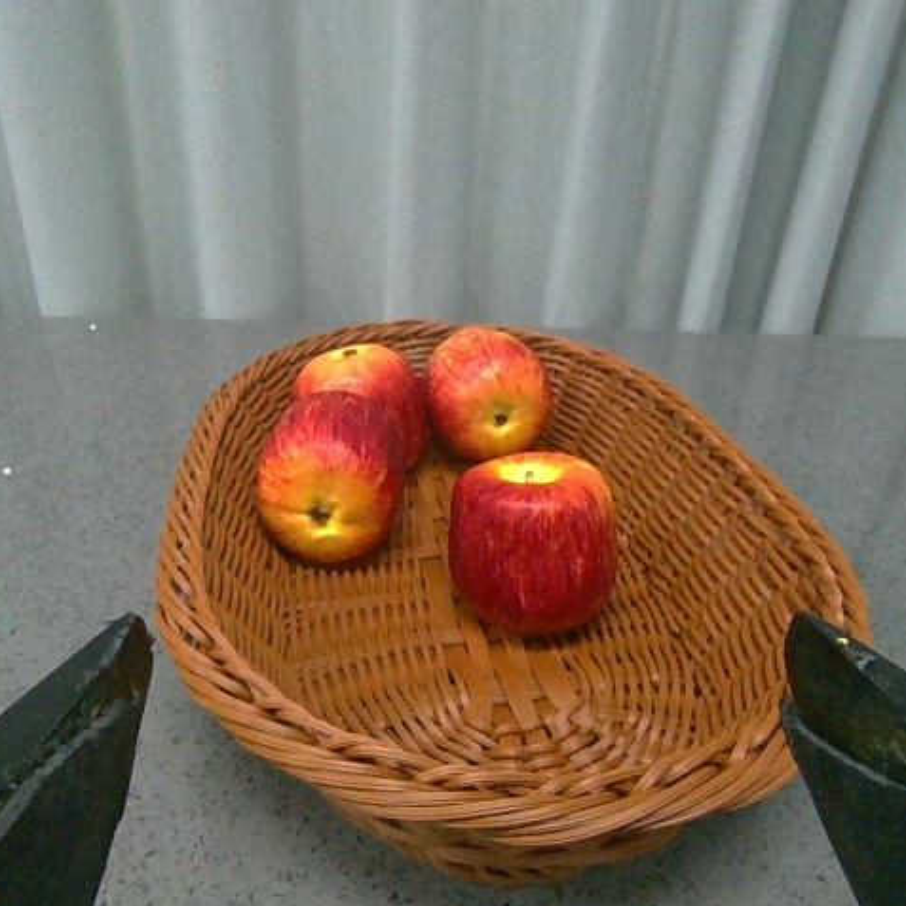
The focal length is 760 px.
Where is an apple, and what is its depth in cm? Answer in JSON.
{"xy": [532, 546], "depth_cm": 26.8}
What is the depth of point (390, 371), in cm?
37.9
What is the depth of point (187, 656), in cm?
21.4
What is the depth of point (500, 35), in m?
0.589
